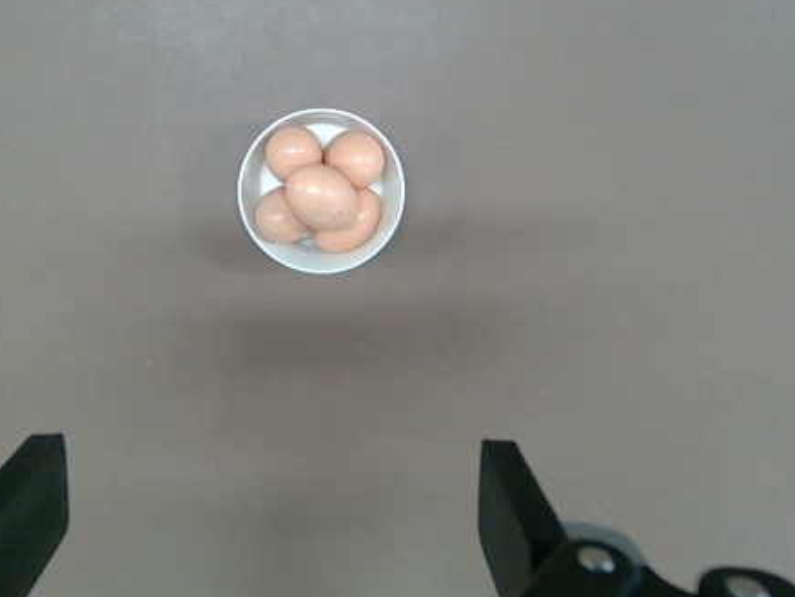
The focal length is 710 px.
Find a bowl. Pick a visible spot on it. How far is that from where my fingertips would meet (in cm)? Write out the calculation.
Where the fingertips would meet: at (279, 454), depth ≈ 16.4 cm
Bowl: at (323, 122), depth ≈ 52.6 cm
Forward = object depth - fingertip depth = 52.6 - 16.4 = 36.2 cm
Right of the fingertips ≈ 0.9 cm
Down from the fingertips ≈ -11.7 cm
Distance = √(forward² + right² + down²) = √(36.2² + 0.9² + (-11.7)²) = 38.1 cm
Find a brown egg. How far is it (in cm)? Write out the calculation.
Pixel: (334, 242)
Edge pixels: (327, 251), (378, 199)
Size in pixels = √((378 - 327)² + (251 - 199)²) = 73 px
Actual size ≈ 5.3 cm
Depth = focal length · actual size / size in pixels = 710 · 5.3 / 73 = 51.5 cm
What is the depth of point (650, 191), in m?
0.55
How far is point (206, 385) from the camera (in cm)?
57.1
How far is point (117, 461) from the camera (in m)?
0.58
